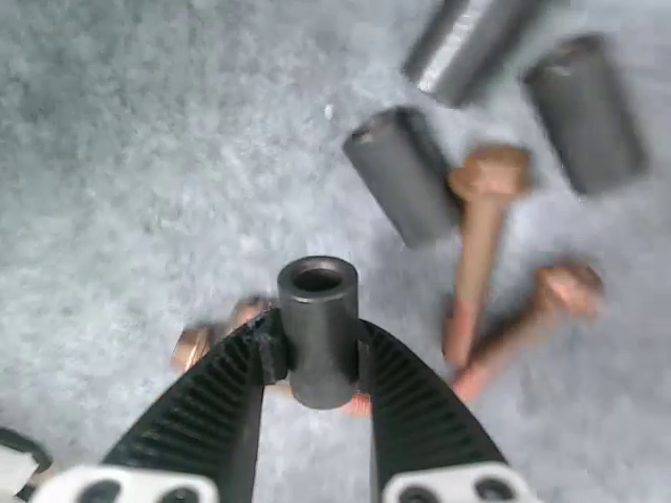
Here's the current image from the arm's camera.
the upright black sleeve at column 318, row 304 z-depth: 10.9 cm
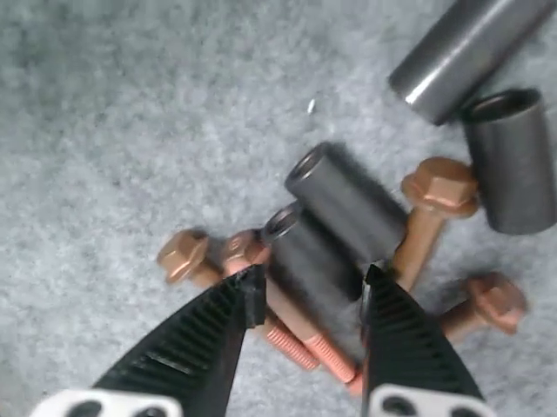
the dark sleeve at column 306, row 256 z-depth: 11.5 cm
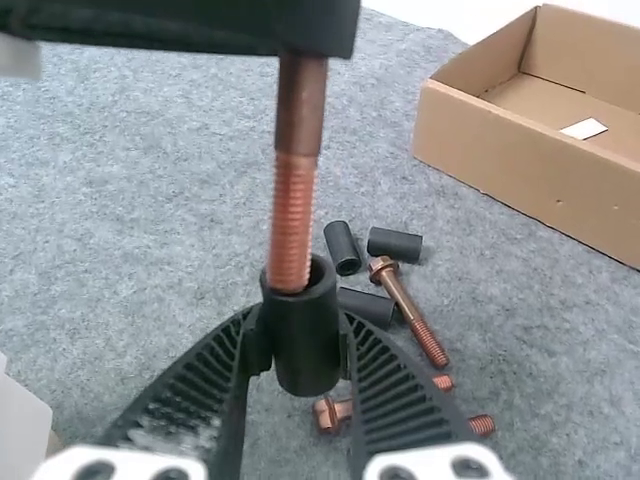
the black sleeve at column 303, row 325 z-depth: 11.7 cm
